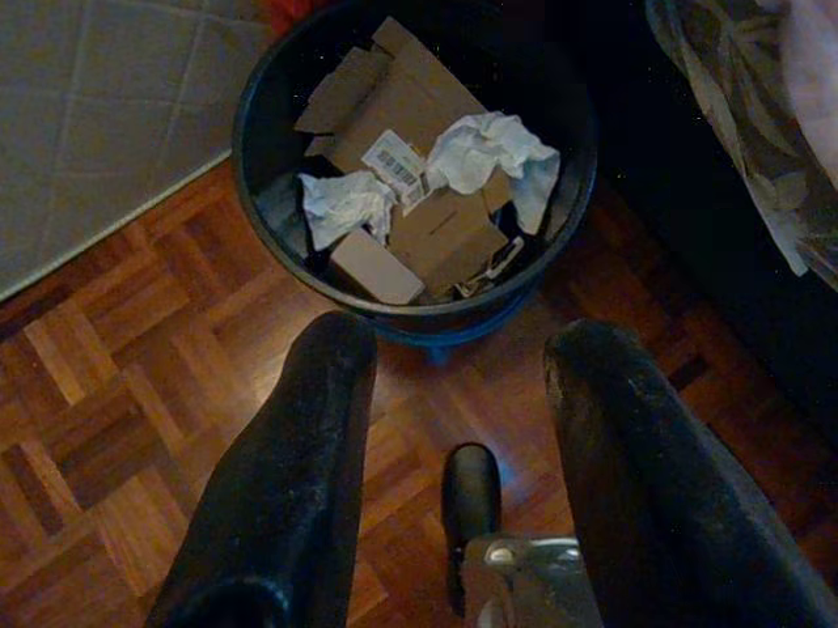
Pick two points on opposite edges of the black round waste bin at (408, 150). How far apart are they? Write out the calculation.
Real size ~ 25.1 cm
Edges: (261, 61), (564, 245)
Apparent size = sqrt((564 - 261)**2 + (245 - 61)**2) = 354 px
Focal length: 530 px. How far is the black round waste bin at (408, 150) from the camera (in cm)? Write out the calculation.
Distance from the camera = focal length * real size / apparent size = 530 * 25.1 / 354 = 37.6 cm
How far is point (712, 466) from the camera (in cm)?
6.0
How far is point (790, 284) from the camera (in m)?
0.43
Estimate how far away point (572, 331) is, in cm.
9.5
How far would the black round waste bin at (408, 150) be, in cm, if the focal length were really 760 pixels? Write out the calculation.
Distance from the camera = focal length * real size / apparent size = 760 * 25.1 / 354 = 53.9 cm
